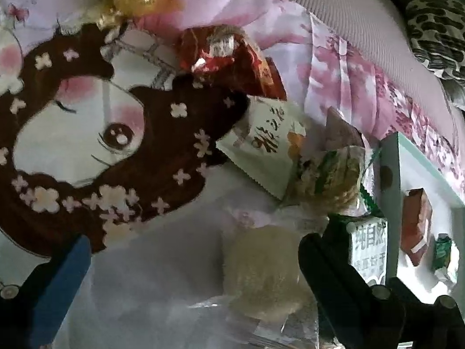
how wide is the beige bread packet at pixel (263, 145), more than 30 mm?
yep
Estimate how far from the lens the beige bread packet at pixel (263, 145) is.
0.18 m
